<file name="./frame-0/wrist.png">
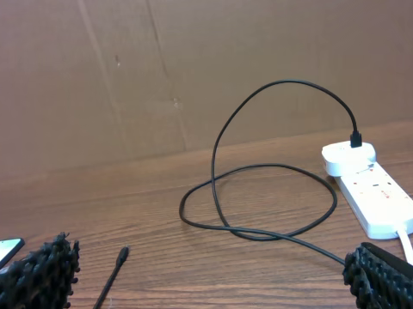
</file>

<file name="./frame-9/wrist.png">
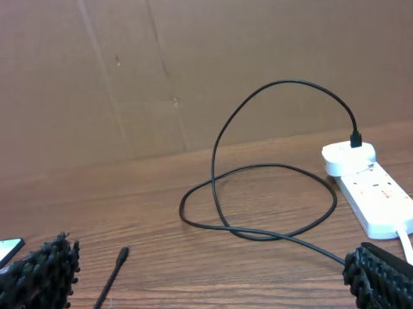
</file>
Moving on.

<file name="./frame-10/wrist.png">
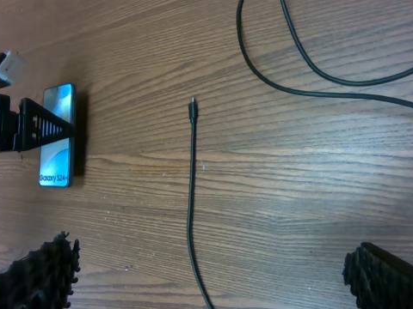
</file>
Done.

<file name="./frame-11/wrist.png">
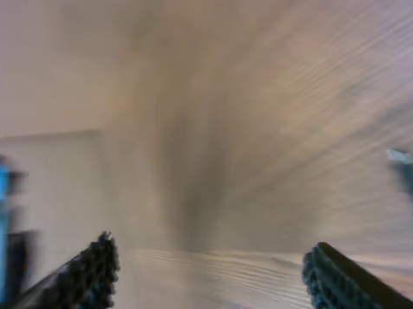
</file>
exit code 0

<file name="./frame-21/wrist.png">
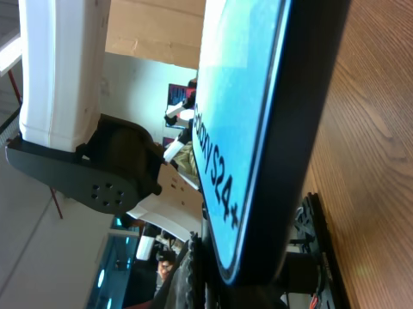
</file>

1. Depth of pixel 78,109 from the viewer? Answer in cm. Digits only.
24.1
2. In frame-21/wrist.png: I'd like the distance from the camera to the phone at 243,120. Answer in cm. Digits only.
4.5
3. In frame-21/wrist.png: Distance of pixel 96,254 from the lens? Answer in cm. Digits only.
436.7
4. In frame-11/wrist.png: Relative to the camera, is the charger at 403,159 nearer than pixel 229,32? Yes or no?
Yes.
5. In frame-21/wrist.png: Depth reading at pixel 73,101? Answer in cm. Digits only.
23.6
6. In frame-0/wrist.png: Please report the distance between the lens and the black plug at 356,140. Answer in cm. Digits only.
38.2
